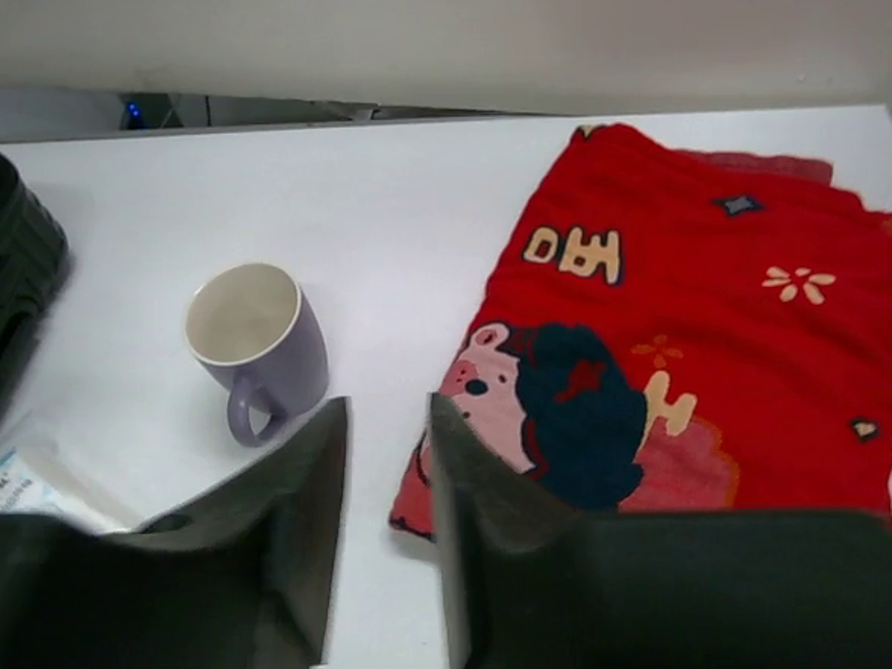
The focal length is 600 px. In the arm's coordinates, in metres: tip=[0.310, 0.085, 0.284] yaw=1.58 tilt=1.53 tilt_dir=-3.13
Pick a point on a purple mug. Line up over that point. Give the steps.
Purple mug: at (252, 331)
Spot straight below the gripper: (474, 621)
Gap right in the picture: about -0.138 m
Gap up in the picture: about 0.185 m
Picture right, in the arm's axes = (cos(yaw), sin(yaw)) = (cos(1.58), sin(1.58)) = (-0.009, 1.000)
Picture up, in the arm's axes = (-sin(yaw), cos(yaw)) = (-1.000, -0.009)
Move = gap right * picture right + gap up * picture up = -0.138 * (-0.009, 1.000) + 0.185 * (-1.000, -0.009) = (-0.184, -0.140) m
Goal = tip + move = (0.310, 0.085) + (-0.184, -0.140) = (0.126, -0.055) m
Length of the move = sqrt((-0.184)^2 + (-0.140)^2) = 0.231 m
Already lined up (within 0.02 m)? 0.231 >= 0.02, so no
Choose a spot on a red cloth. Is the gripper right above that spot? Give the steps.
Red cloth: at (677, 346)
Spot straight below the gripper: (474, 621)
Gap right in the picture: about 0.148 m
Gap up in the picture: about 0.159 m
Picture right, in the arm's axes = (cos(yaw), sin(yaw)) = (cos(1.58), sin(1.58)) = (-0.009, 1.000)
Picture up, in the arm's axes = (-sin(yaw), cos(yaw)) = (-1.000, -0.009)
Move = gap right * picture right + gap up * picture up = 0.148 * (-0.009, 1.000) + 0.159 * (-1.000, -0.009) = (-0.160, 0.147) m
Goal = tip + move = (0.310, 0.085) + (-0.160, 0.147) = (0.150, 0.232) m
Length of the move = sqrt((-0.160)^2 + 0.147^2) = 0.217 m
Lined up (within 0.02 m)? 0.217 >= 0.02, so no
